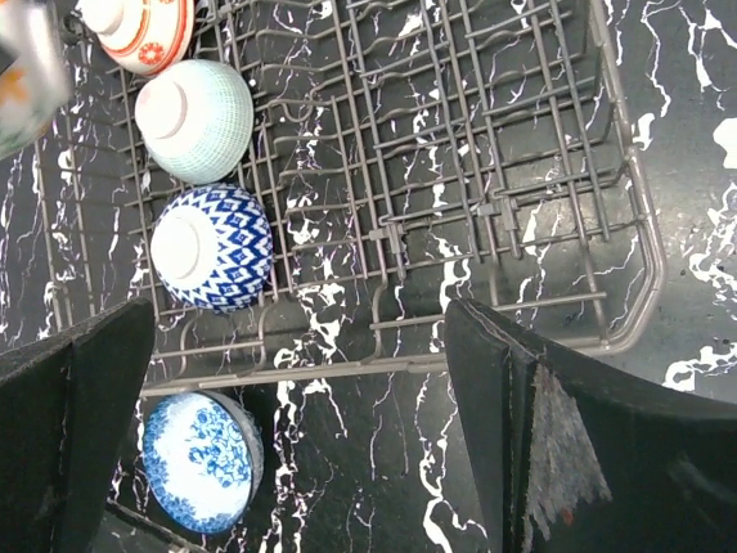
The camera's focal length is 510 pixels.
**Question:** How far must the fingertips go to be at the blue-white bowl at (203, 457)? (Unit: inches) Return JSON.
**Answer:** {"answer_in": 14.7}

